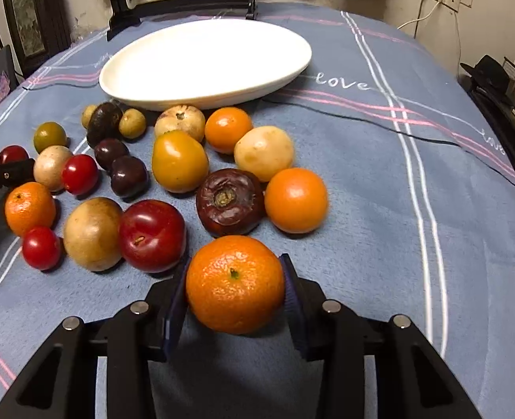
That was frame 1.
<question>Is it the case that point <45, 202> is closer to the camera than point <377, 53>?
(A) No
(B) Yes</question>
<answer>(B)</answer>
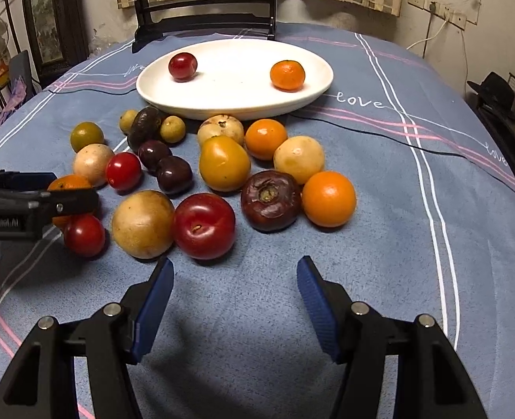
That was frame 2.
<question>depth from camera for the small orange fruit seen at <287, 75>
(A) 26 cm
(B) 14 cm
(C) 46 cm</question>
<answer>(A)</answer>
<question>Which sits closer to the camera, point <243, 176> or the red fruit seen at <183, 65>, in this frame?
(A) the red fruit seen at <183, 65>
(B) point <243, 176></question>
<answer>(B)</answer>
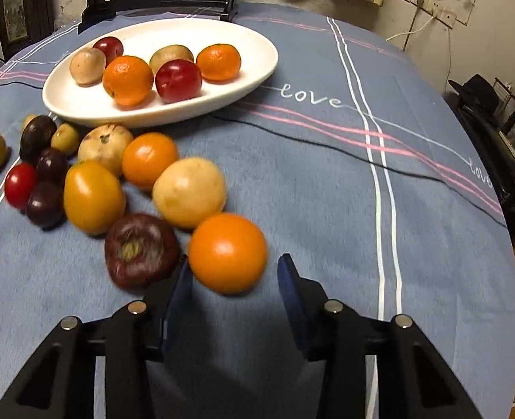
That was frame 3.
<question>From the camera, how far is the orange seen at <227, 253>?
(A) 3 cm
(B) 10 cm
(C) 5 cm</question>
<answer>(B)</answer>
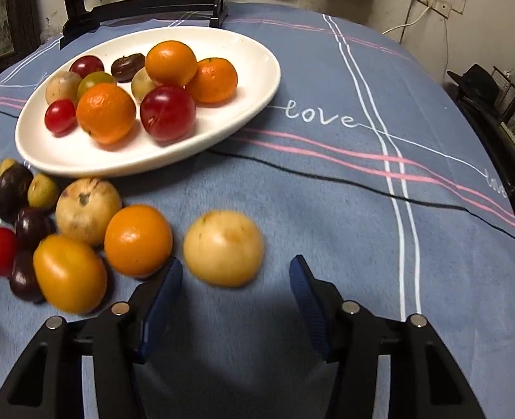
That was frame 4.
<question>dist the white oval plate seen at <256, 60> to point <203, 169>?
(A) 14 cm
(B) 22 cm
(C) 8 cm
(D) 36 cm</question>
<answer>(A)</answer>
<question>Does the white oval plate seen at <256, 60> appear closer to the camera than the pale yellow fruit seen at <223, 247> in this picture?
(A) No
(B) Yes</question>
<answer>(A)</answer>
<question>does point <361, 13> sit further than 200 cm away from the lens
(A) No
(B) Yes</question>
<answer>(A)</answer>
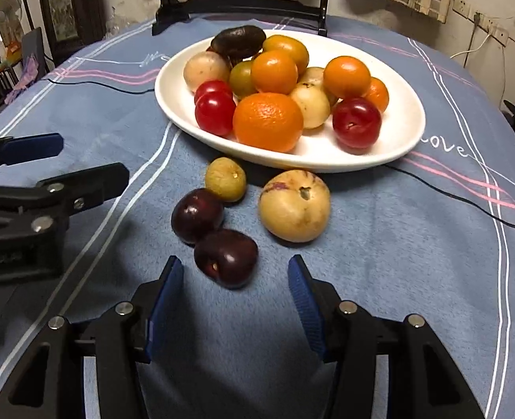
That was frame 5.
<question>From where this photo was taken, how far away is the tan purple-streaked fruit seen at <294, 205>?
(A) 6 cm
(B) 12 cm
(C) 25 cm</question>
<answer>(B)</answer>
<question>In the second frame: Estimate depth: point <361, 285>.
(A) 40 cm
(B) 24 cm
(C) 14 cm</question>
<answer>(C)</answer>
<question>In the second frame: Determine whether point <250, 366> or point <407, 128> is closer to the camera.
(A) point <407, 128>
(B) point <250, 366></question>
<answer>(B)</answer>
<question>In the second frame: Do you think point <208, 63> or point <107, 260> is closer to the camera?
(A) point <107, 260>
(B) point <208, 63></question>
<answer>(A)</answer>
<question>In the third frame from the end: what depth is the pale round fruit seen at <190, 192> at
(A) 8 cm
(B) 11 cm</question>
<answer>(B)</answer>
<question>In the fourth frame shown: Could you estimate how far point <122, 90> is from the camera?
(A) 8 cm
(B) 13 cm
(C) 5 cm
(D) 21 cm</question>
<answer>(B)</answer>
